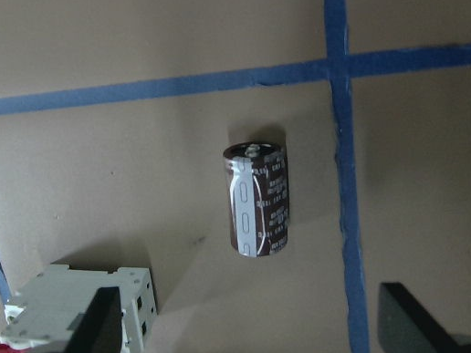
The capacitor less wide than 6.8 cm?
yes
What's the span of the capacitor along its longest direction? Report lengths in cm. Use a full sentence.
The maximum extent of the capacitor is roughly 5.6 cm.
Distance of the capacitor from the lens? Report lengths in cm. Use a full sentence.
The capacitor has a depth from the camera of 19.5 cm.
